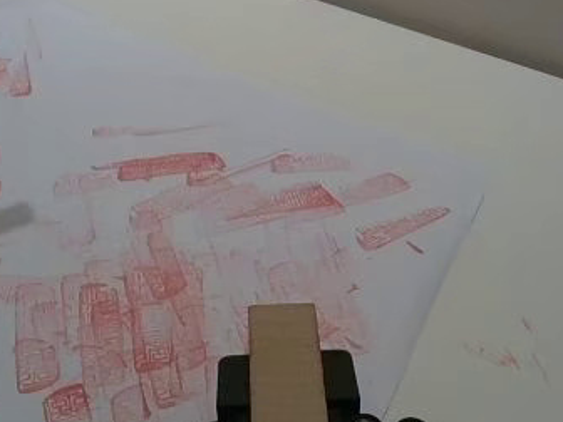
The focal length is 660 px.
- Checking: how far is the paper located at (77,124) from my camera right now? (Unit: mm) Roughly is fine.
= 275
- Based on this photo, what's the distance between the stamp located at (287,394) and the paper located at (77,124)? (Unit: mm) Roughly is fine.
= 170
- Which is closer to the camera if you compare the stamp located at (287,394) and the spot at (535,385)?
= stamp located at (287,394)
